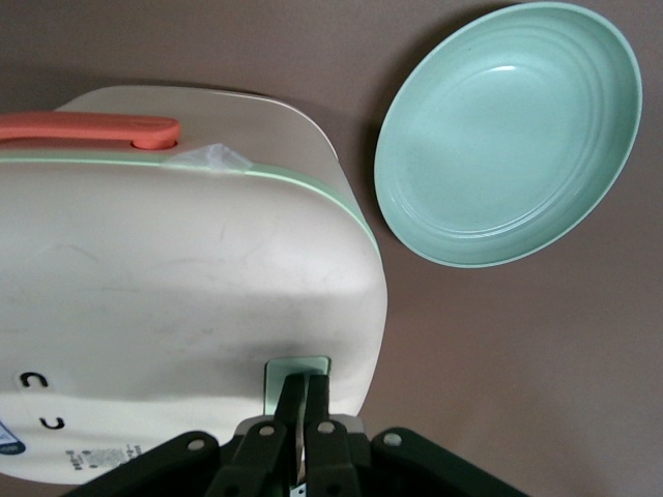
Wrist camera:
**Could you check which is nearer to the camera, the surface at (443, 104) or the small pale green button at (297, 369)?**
small pale green button at (297, 369)

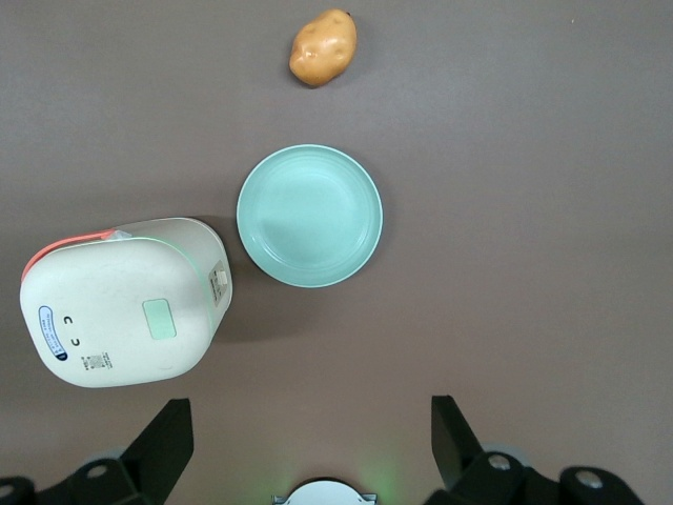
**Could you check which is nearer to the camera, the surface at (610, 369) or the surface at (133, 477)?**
surface at (133, 477)

